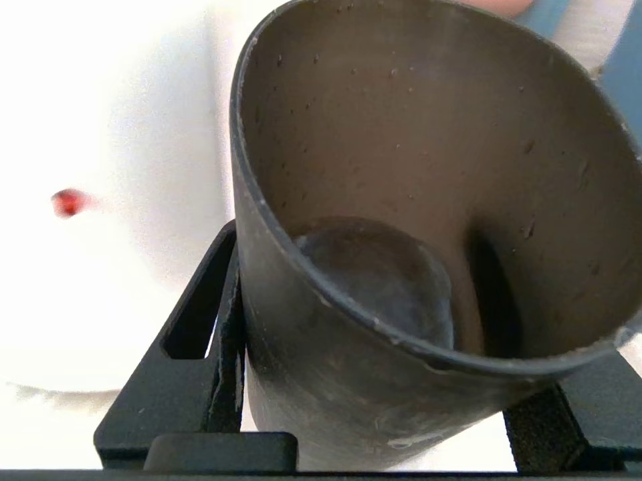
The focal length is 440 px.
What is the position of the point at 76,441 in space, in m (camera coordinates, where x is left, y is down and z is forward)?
(0.114, 0.094, 0.202)

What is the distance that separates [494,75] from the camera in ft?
0.311

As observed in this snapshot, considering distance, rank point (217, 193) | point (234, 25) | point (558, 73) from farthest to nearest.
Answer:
1. point (217, 193)
2. point (234, 25)
3. point (558, 73)

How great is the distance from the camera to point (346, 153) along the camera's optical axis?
11.6 centimetres

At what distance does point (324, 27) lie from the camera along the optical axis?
0.089m

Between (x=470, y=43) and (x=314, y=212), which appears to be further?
(x=314, y=212)

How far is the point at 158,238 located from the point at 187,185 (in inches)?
0.84

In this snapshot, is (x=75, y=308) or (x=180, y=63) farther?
(x=75, y=308)

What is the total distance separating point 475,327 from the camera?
117 millimetres

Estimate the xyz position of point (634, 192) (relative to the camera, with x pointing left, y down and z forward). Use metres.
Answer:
(-0.053, -0.008, 0.074)

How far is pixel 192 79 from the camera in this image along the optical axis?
0.361ft

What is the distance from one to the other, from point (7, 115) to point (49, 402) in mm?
168

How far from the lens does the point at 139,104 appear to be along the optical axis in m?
0.108

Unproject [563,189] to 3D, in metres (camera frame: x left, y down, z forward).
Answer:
(-0.050, -0.010, 0.089)

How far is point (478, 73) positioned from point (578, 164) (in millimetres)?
29

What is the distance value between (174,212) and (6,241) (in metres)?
0.049

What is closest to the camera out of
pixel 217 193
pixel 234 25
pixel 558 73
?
pixel 558 73

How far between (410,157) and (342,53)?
0.034m

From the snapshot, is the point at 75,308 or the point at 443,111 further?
the point at 75,308

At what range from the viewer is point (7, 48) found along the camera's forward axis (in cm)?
8.9

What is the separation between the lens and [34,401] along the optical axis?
21.1cm

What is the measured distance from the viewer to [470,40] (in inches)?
3.67

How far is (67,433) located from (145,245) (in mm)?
127
